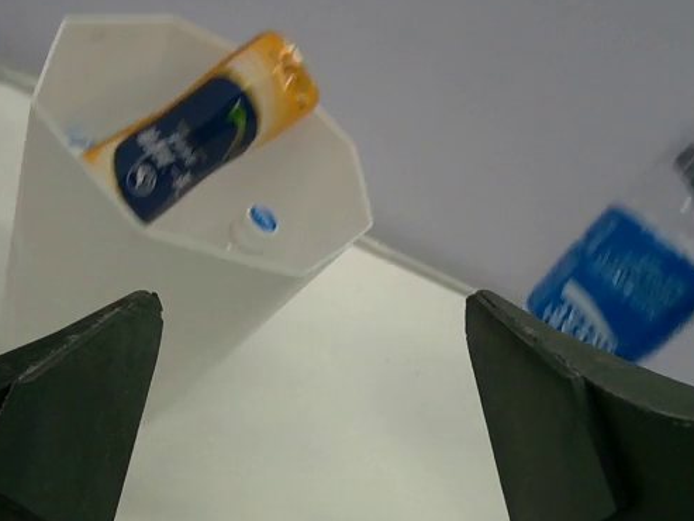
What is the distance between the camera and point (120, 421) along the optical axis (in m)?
0.122

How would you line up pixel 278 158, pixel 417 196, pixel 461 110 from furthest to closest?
pixel 417 196 → pixel 461 110 → pixel 278 158

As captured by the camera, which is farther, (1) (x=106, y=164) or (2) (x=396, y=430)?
(2) (x=396, y=430)

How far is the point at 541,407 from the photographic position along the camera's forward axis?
9.9 cm

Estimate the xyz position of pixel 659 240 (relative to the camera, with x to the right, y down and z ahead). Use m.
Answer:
(0.140, -0.009, 0.248)

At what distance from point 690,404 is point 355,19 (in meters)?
0.642

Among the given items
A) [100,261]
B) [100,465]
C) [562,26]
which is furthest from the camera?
[562,26]

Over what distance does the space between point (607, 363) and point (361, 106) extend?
0.665 metres

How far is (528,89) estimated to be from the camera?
0.703 metres

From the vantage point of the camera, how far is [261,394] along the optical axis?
0.579 meters

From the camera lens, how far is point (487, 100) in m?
0.715

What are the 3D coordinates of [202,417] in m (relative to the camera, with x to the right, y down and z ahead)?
(-0.138, 0.149, 0.525)

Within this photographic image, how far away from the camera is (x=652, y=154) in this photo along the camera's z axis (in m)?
0.775

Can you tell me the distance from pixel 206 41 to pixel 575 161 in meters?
0.579

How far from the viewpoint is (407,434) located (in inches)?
26.11

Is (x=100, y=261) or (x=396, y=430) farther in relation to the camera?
(x=396, y=430)

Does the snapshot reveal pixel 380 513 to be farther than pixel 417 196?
No

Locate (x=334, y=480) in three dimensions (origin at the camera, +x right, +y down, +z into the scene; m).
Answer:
(-0.013, 0.223, 0.566)

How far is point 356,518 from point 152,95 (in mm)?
437

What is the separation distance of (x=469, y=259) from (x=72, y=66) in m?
0.721

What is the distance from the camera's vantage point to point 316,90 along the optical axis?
1.261ft

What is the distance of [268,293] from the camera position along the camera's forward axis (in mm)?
300

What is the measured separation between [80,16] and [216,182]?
0.368 meters
